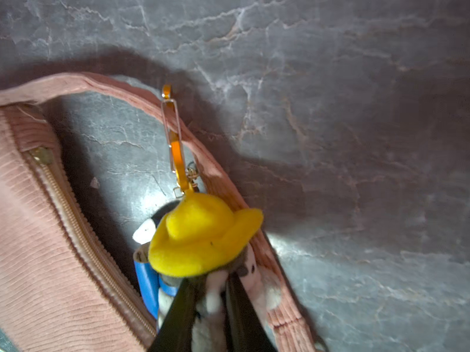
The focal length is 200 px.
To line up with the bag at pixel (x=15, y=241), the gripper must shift left.
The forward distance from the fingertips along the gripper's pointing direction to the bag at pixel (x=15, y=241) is 4 centimetres.
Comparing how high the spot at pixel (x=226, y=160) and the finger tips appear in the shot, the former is higher.
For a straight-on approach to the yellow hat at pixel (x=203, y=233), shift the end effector 0 centimetres left and 3 centimetres up.
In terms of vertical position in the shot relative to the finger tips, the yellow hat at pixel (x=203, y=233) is further up.
